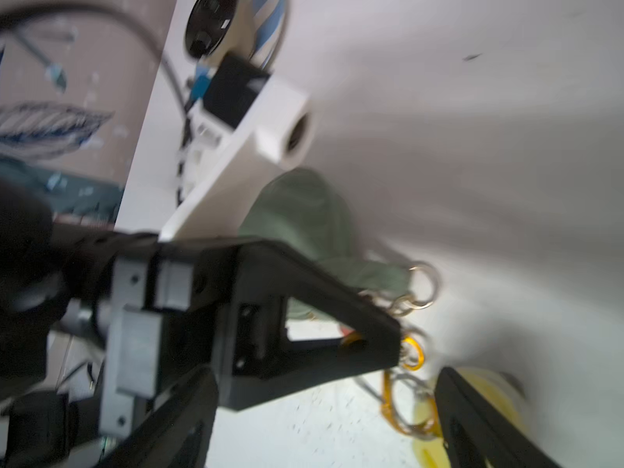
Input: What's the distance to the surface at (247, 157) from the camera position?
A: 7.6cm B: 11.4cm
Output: B
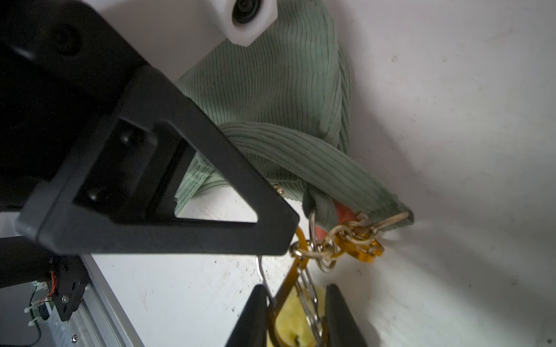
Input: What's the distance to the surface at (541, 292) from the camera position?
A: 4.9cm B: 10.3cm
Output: B
